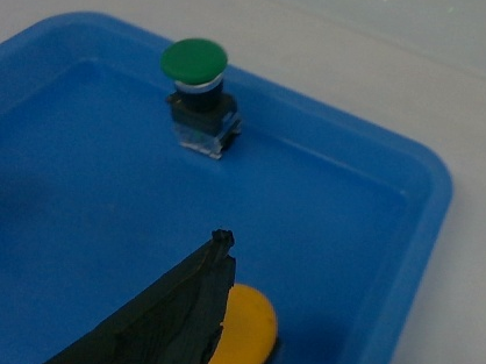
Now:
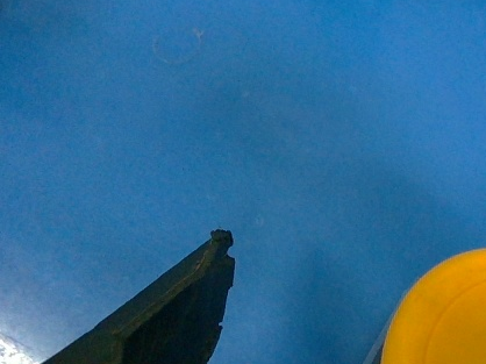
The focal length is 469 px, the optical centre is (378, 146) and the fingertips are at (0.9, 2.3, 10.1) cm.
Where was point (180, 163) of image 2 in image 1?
[109, 286]
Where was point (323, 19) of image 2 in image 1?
[189, 185]
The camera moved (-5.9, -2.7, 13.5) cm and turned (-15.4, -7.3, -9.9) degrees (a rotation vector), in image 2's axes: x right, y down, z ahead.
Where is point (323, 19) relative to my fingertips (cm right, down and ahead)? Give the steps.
Match in image 1: (189, 185)
Lens distortion: small
With the camera's turn undone = (189, 185) rotated by (15.4, 7.3, 9.9) degrees = (259, 32)
Shift in x = 259 - 323 = -64 px
Pixels from centre = 259 - 378 = -119 px
Depth = (focal length × move right - pixels from centre × move ahead) / shift = (469 × (-5.9) - (-119) × 13.5) / (-64) = (-2767.1 - (-1606.5)) / (-64) = -1160.6 / (-64) = 18.1 cm
Right of the camera = (x - centre x) × depth / focal length = (323 - 378) × 18.1 / 469 = -2.1 cm
Down from the camera = (y - centre y) × depth / focal length = (19 - 146) × 18.1 / 469 = -4.9 cm
From the fingertips = (right, down, depth) - fingertips = (-2.1, -4.9, 18.1) - (0.9, 2.3, 10.1) = (-3.0, -7.2, 8.0) cm
Would closing now pinch that exact spot? no
